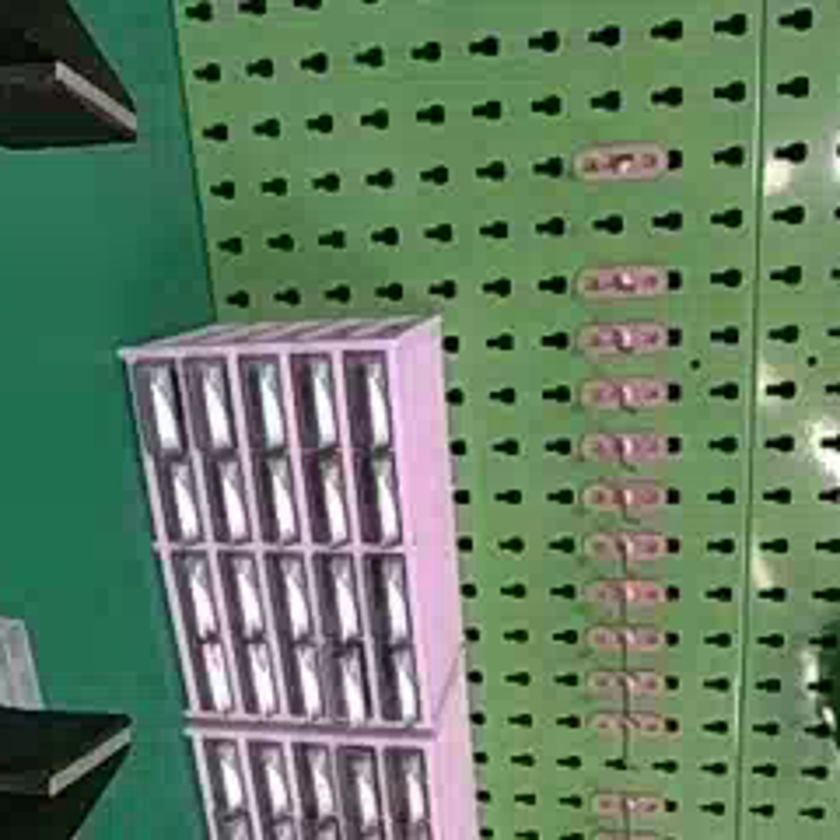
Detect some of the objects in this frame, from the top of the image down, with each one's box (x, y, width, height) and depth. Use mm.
1. pink pegboard hook: [574, 144, 94, 38], 639 mm
2. pink pegboard hook: [578, 266, 90, 35], 663 mm
3. pink drawer cabinet: [122, 318, 354, 522], 581 mm
4. pink pegboard hook: [581, 322, 87, 35], 678 mm
5. pink pegboard hook: [581, 378, 98, 35], 693 mm
6. pink pegboard hook: [581, 434, 98, 32], 706 mm
7. pink pegboard hook: [584, 480, 88, 38], 716 mm
8. pink pegboard hook: [584, 532, 92, 32], 728 mm
9. pink pegboard hook: [584, 581, 84, 28], 744 mm
10. pink pegboard hook: [588, 626, 77, 28], 758 mm
11. pink pegboard hook: [588, 672, 77, 24], 772 mm
12. pink pegboard hook: [592, 710, 87, 28], 777 mm
13. pink pegboard hook: [592, 791, 76, 28], 808 mm

